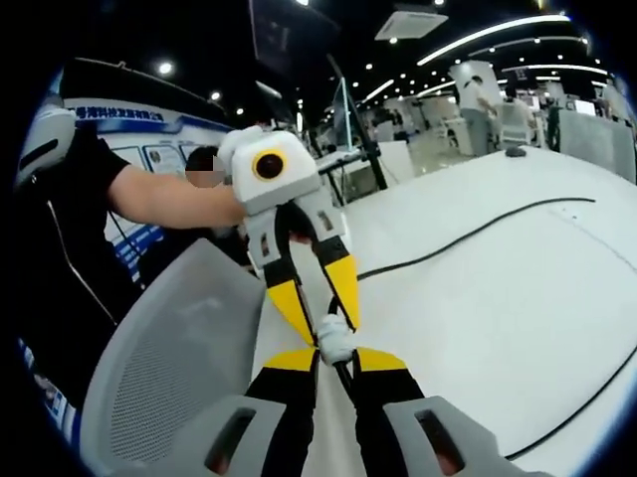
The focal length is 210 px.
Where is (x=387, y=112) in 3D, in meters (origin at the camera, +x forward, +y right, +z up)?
(4.358, 1.537, 3.366)

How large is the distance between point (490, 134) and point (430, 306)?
380.7 centimetres

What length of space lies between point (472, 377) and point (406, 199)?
17.98 inches

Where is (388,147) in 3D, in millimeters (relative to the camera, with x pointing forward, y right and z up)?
(1863, 617, 985)

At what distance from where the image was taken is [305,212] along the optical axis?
0.185 meters

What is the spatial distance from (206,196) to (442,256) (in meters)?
0.366

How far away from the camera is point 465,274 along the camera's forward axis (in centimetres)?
22.9

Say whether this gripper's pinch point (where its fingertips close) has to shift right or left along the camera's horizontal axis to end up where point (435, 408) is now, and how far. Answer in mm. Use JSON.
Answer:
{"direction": "right", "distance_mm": 30}

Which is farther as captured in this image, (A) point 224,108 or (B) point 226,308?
(A) point 224,108

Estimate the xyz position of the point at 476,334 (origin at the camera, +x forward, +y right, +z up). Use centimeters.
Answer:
(15.8, 15.0, -8.8)

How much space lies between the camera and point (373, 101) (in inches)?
166.40

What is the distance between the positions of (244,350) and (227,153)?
26.7 cm

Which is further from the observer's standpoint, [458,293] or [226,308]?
[226,308]

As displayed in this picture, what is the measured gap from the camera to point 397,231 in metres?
0.395

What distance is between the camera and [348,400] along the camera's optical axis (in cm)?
16.0

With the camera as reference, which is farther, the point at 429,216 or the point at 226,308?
the point at 429,216

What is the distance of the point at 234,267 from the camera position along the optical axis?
1.283 ft

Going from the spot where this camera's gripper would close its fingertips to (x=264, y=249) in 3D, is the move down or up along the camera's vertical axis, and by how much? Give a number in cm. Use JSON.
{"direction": "up", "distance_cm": 5.9}

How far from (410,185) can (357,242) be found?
30.9 centimetres

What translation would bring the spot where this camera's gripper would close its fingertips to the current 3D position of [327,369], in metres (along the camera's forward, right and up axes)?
(0.076, -0.002, -0.071)

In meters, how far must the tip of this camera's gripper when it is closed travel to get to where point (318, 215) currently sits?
0.104

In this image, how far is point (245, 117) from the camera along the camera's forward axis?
363.2cm

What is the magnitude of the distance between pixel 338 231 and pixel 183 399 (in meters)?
0.259

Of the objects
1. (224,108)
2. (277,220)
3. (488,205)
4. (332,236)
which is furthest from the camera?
(224,108)

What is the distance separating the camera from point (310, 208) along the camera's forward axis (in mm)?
186

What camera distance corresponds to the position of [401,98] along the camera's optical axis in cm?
420.3

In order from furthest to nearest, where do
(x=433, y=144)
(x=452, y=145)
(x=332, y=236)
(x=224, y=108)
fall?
1. (x=433, y=144)
2. (x=452, y=145)
3. (x=224, y=108)
4. (x=332, y=236)
